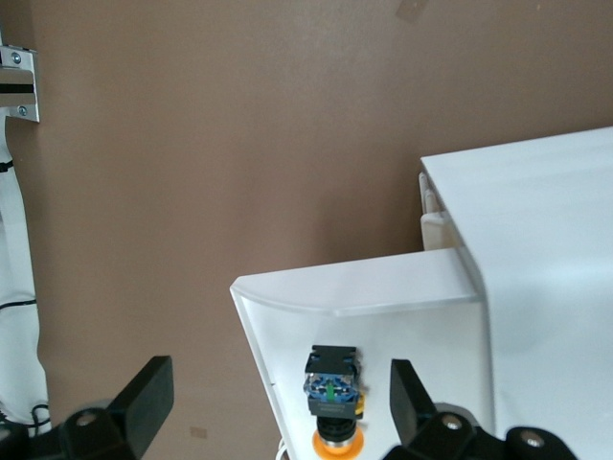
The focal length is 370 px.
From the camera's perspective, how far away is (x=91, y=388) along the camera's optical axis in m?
0.634

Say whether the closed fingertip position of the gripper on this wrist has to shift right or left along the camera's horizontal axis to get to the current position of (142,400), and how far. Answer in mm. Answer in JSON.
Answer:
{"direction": "left", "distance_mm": 44}

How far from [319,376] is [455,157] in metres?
0.259

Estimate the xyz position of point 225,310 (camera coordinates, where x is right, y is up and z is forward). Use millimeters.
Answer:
(-119, -114, 530)

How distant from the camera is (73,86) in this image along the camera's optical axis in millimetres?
445

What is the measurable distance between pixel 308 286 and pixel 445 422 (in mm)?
131

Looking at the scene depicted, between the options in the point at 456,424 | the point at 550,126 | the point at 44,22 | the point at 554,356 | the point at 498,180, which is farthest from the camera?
the point at 44,22

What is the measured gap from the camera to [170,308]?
0.544 m

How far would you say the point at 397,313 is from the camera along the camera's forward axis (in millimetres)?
247

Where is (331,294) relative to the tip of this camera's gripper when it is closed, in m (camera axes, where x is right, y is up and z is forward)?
(0.024, 0.024, 0.046)

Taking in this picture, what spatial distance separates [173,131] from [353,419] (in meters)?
0.370

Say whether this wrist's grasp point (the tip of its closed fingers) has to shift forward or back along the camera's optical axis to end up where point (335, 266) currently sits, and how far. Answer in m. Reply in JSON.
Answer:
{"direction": "forward", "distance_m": 0.080}

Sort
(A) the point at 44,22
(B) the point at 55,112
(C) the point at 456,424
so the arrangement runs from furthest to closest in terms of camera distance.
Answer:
(B) the point at 55,112 → (A) the point at 44,22 → (C) the point at 456,424

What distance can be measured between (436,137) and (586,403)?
0.963ft

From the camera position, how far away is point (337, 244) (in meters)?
0.467

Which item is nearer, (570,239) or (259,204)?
(570,239)

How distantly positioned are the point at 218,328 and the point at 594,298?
478mm

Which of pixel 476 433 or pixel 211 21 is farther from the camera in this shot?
pixel 211 21

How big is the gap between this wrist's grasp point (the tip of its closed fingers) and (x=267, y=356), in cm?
12.5

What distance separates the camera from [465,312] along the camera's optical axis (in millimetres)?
237

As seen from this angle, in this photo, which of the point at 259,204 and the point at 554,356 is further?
the point at 259,204

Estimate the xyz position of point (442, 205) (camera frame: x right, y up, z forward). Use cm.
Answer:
(9.5, 1.9, 26.5)

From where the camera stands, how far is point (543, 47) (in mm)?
359

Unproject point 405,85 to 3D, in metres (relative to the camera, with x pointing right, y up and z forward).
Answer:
(0.102, 0.154, 0.390)

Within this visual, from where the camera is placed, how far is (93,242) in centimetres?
52.4

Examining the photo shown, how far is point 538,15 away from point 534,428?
1.294 feet

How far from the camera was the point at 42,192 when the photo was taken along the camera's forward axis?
50.6 cm
